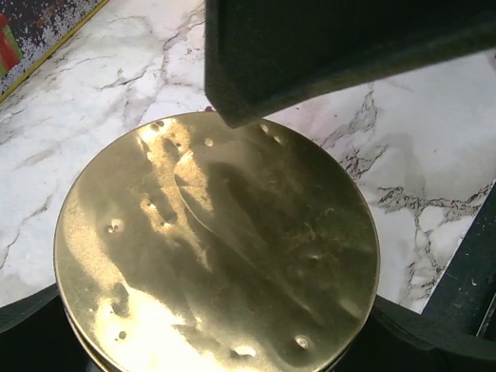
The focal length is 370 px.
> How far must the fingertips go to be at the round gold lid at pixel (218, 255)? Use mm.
61
